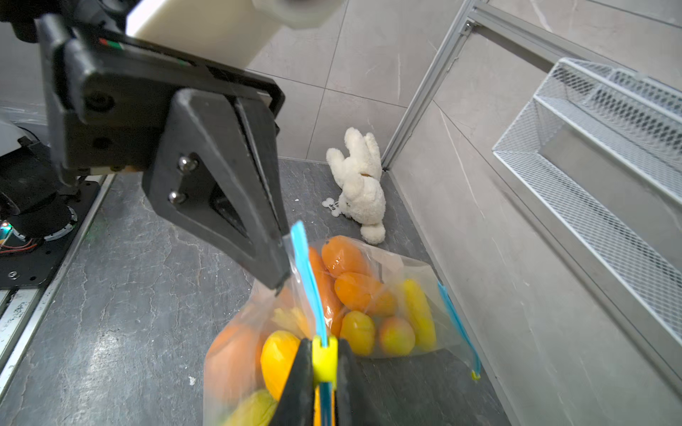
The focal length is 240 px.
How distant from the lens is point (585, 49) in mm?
361

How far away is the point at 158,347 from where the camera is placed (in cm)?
33.6

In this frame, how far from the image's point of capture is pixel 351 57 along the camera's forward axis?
0.591 m

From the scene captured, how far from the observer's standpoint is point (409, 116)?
0.724 meters

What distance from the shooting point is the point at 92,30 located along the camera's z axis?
8.3cm

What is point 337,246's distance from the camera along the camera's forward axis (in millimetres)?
396

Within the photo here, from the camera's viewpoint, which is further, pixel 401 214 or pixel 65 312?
pixel 401 214

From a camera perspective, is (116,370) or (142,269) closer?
(116,370)

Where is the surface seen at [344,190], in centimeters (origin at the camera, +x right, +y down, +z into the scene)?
(3.6, -5.1, 55.5)

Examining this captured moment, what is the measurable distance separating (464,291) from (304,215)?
403 millimetres

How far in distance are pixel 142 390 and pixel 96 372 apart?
6.2cm

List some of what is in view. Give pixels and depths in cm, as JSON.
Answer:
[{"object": "yellow slider", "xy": [325, 359], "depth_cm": 7.9}, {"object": "blue zipper strip", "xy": [308, 272], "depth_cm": 8.8}]

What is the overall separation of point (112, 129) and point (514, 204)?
1.885 feet

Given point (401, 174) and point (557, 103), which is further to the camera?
point (401, 174)

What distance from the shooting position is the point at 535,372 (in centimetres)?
40.9

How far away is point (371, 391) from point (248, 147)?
0.412m

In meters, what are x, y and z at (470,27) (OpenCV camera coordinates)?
(0.333, -0.405, 0.555)

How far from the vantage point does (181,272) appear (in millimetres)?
407
